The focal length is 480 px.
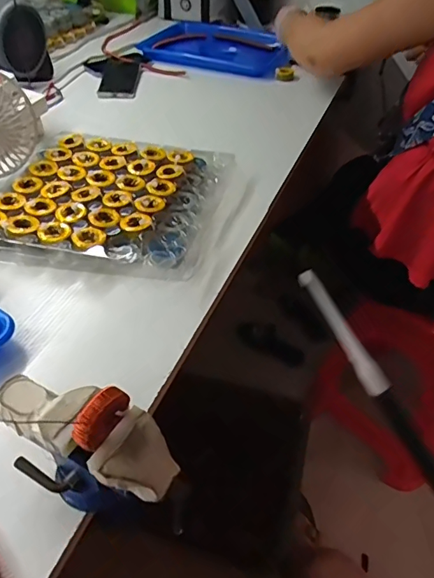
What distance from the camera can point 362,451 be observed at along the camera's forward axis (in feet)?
4.084

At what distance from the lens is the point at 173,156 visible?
0.734 meters

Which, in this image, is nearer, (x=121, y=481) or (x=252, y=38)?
(x=121, y=481)

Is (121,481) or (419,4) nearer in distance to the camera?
(121,481)

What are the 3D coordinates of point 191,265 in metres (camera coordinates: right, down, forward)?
(-0.032, -0.029, 0.596)

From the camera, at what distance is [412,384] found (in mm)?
1141

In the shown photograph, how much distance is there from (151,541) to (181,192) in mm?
596

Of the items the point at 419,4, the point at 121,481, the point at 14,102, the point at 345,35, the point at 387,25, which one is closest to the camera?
the point at 121,481

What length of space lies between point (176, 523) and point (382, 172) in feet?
2.508

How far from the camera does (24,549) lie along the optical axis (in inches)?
13.27

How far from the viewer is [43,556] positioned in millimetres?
342

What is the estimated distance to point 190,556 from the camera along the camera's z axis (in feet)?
2.685

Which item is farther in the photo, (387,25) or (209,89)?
(209,89)

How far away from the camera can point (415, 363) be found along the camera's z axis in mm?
1076

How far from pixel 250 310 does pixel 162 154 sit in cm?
76.0

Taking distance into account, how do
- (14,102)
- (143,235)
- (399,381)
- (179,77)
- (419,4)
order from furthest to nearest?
(399,381) → (179,77) → (419,4) → (14,102) → (143,235)

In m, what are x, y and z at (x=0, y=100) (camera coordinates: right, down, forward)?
(-0.304, -0.264, 0.680)

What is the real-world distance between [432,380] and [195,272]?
746 mm

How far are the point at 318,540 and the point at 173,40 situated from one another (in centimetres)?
121.4

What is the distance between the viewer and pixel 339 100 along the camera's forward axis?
3.802ft

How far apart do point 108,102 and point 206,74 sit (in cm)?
23.2

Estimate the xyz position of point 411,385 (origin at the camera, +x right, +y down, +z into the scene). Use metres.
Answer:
(0.465, 0.232, 1.146)

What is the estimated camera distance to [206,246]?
2.068 ft
